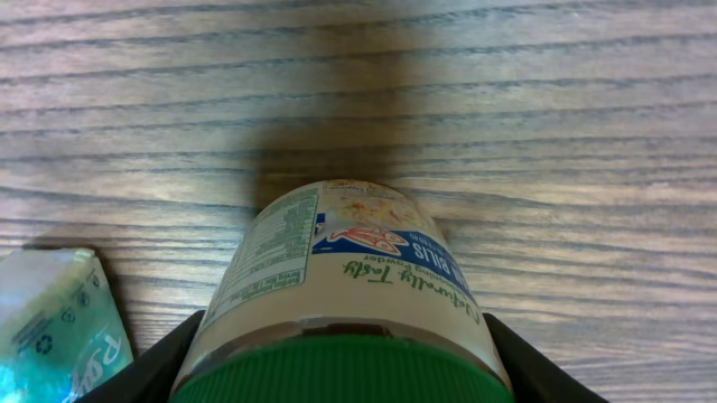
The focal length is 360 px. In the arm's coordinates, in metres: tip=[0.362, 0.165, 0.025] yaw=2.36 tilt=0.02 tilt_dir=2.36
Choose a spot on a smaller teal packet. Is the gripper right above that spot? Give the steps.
Smaller teal packet: pixel (65, 350)
Going straight down, the gripper lands at: (353, 264)
Offset right in the image ≈ -0.081 m
Offset up in the image ≈ -0.008 m
Image right, in the arm's axes = (cos(yaw), sin(yaw)) = (cos(2.36), sin(2.36)) = (-0.710, 0.704)
Image up, in the arm's axes = (-sin(yaw), cos(yaw)) = (-0.704, -0.710)
Move = offset right * image right + offset up * image up = -0.081 * (-0.710, 0.704) + (-0.008) * (-0.704, -0.710) = (0.063, -0.051) m
New position = tip + move = (0.362, 0.165) + (0.063, -0.051) = (0.425, 0.114) m
Length of the move = sqrt(0.063^2 + (-0.051)^2) = 0.081 m
Lined up (within 0.02 m)? 0.081 >= 0.02, so no
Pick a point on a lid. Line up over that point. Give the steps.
Lid: pixel (344, 368)
Going straight down, the gripper lands at: (353, 264)
Offset right in the image ≈ -0.003 m
Offset up in the image ≈ 0.027 m (as if seen from straight overhead; perspective puts the point's pixel below the landing spot)
Image right, in the arm's axes = (cos(yaw), sin(yaw)) = (cos(2.36), sin(2.36)) = (-0.710, 0.704)
Image up, in the arm's axes = (-sin(yaw), cos(yaw)) = (-0.704, -0.710)
Move = offset right * image right + offset up * image up = -0.003 * (-0.710, 0.704) + 0.027 * (-0.704, -0.710) = (-0.017, -0.021) m
New position = tip + move = (0.362, 0.165) + (-0.017, -0.021) = (0.345, 0.144) m
Length of the move = sqrt((-0.017)^2 + (-0.021)^2) = 0.027 m
Already lined up (within 0.02 m)? 0.027 >= 0.02, so no
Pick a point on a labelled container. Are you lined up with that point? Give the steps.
Labelled container: pixel (342, 322)
Going straight down, the gripper lands at: (353, 264)
Offset right in the image ≈ -0.003 m
Offset up in the image ≈ 0.029 m (as if seen from straight overhead; perspective puts the point's pixel below the landing spot)
Image right, in the arm's axes = (cos(yaw), sin(yaw)) = (cos(2.36), sin(2.36)) = (-0.710, 0.704)
Image up, in the arm's axes = (-sin(yaw), cos(yaw)) = (-0.704, -0.710)
Move = offset right * image right + offset up * image up = -0.003 * (-0.710, 0.704) + 0.029 * (-0.704, -0.710) = (-0.018, -0.023) m
New position = tip + move = (0.362, 0.165) + (-0.018, -0.023) = (0.344, 0.142) m
Length of the move = sqrt((-0.018)^2 + (-0.023)^2) = 0.029 m
Lined up (within 0.02 m)? 0.029 >= 0.02, so no
